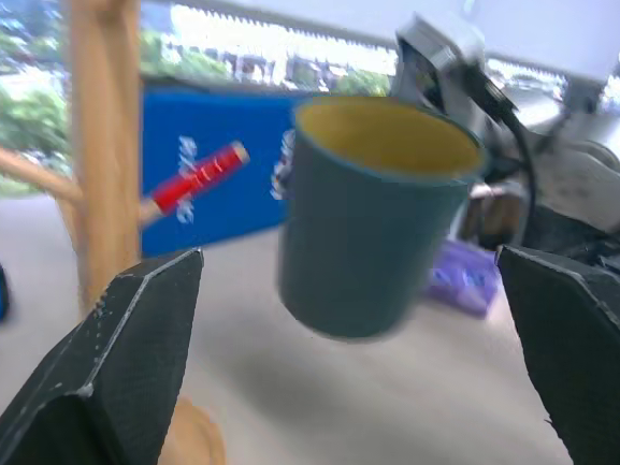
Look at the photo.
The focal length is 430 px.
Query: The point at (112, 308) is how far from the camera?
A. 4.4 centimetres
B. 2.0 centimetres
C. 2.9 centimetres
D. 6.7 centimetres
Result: D.
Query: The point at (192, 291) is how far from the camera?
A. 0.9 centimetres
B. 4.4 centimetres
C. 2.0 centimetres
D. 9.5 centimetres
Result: D.
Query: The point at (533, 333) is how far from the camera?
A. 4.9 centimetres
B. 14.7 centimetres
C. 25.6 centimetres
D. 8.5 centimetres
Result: D.
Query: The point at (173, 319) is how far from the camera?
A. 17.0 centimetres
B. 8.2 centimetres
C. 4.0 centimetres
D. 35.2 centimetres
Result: B.
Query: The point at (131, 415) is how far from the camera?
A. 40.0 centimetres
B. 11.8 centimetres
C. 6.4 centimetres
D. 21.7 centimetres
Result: C.
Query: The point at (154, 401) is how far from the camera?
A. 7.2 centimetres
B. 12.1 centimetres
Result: A.
